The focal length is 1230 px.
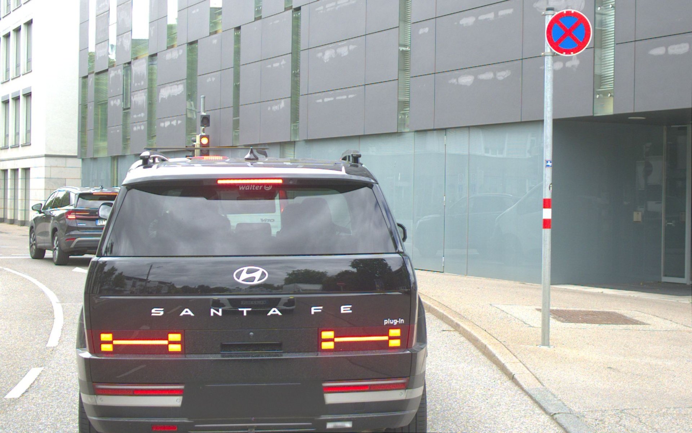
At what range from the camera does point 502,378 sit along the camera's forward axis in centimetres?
1013

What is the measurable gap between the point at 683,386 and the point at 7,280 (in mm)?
14507

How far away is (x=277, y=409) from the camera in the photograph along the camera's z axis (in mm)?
5962

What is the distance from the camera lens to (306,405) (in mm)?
6133

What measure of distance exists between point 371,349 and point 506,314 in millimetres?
8591

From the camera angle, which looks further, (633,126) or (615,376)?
(633,126)

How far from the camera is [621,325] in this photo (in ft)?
45.0

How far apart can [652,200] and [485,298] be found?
6013 mm

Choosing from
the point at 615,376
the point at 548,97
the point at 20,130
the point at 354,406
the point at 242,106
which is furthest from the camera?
the point at 20,130

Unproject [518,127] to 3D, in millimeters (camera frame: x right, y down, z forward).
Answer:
(3086, -1490, 21840)

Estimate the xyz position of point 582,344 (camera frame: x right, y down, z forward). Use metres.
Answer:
(2.27, 1.25, 11.73)

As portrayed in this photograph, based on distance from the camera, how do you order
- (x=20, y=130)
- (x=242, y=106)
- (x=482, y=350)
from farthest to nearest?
(x=20, y=130), (x=242, y=106), (x=482, y=350)

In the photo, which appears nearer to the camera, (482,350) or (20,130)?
(482,350)

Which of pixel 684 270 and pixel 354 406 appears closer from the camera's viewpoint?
pixel 354 406

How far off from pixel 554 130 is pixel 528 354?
10482mm

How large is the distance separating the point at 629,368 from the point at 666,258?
38.8 feet

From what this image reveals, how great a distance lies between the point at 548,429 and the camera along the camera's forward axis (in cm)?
803

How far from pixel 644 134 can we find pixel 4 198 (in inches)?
2031

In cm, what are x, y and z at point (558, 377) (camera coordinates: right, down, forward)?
(172, 131, 988)

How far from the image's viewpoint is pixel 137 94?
43829mm

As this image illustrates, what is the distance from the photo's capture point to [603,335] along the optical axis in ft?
41.4

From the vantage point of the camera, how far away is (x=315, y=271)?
19.6ft

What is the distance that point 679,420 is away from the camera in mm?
8183
